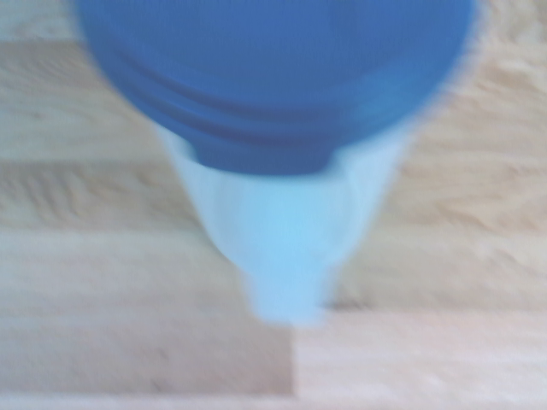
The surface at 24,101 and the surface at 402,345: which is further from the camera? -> surface at 24,101
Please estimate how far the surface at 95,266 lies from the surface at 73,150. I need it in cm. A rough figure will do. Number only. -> 9
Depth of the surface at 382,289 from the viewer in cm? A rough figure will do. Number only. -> 33
